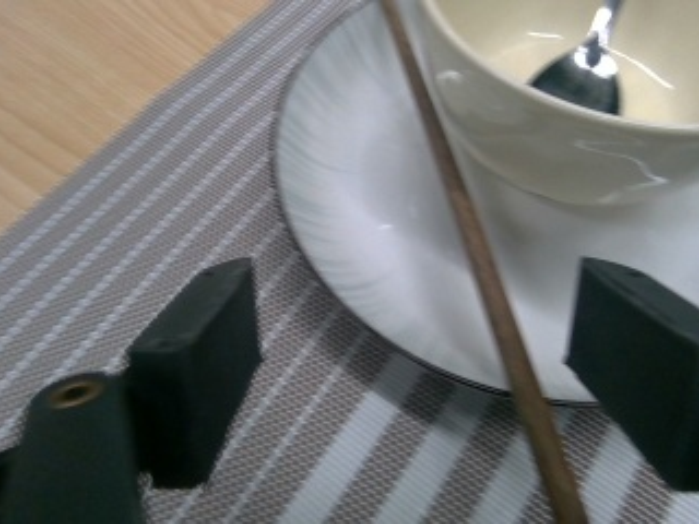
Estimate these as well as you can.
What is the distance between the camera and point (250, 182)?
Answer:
19.3 cm
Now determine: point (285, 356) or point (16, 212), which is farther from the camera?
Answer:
point (16, 212)
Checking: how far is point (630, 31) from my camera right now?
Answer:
17.6 cm
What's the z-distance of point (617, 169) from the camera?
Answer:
11.8 cm
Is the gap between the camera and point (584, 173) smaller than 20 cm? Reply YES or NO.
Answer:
YES
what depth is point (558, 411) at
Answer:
14.5 cm
